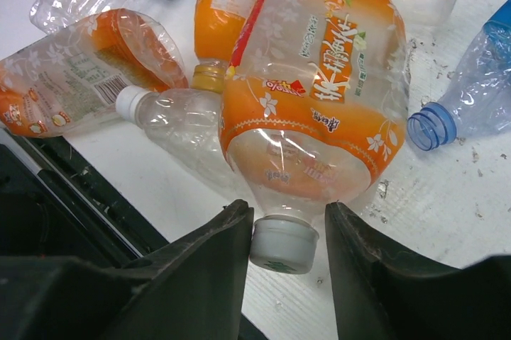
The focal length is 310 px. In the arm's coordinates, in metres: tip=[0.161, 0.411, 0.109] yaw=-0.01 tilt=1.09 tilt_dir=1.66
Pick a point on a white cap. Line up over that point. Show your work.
White cap: at (284, 236)
Going straight down, the gripper lands at: (288, 207)
Error right in the image ≈ 0.003 m
Error up in the image ≈ -0.014 m
Image right, in the arm's axes = (cos(yaw), sin(yaw)) = (cos(-0.01), sin(-0.01)) = (1.000, -0.010)
Image up, in the arm's axes = (-sin(yaw), cos(yaw)) = (0.010, 1.000)
Move = error right * image right + error up * image up = 0.003 * (1.000, -0.010) + (-0.014) * (0.010, 1.000) = (0.003, -0.014) m
Goal = tip + move = (0.161, 0.411) + (0.003, -0.014) = (0.164, 0.397) m
Distance to move = sqrt(0.003^2 + (-0.014)^2) = 0.014 m
Already lined up (within 0.02 m)? 0.014 < 0.02, so yes
